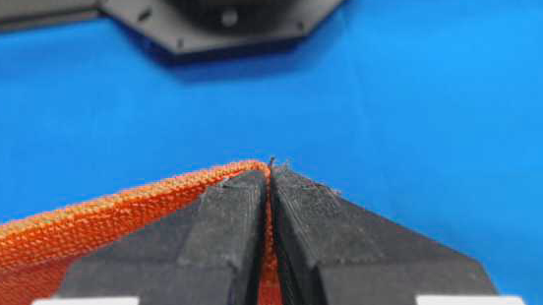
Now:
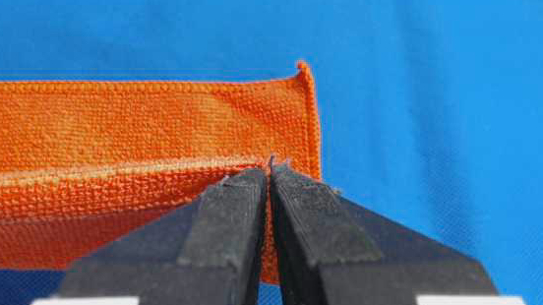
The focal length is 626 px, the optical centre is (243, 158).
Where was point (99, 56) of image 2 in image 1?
out of view
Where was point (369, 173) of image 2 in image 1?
out of view
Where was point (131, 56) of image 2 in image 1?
out of view
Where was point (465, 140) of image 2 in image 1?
out of view
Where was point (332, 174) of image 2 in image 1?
out of view
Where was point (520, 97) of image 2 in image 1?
out of view
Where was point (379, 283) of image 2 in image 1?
on the gripper
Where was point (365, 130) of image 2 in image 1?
out of view
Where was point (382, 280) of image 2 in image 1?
on the gripper
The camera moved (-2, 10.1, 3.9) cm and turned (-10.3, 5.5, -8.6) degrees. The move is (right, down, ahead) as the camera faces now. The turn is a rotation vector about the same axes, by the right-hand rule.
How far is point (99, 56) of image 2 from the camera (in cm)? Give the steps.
Match in image 1: out of view, so can't triangulate
Estimated depth ~ 26.4 cm
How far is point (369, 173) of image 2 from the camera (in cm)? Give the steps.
Match in image 1: out of view, so can't triangulate
Estimated depth ~ 24.7 cm
